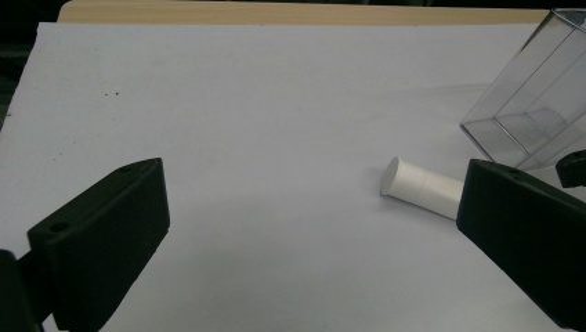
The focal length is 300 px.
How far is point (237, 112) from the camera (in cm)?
23.4
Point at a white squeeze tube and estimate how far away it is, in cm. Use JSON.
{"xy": [418, 186], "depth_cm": 18.9}
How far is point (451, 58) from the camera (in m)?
0.341
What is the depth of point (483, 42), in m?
0.383
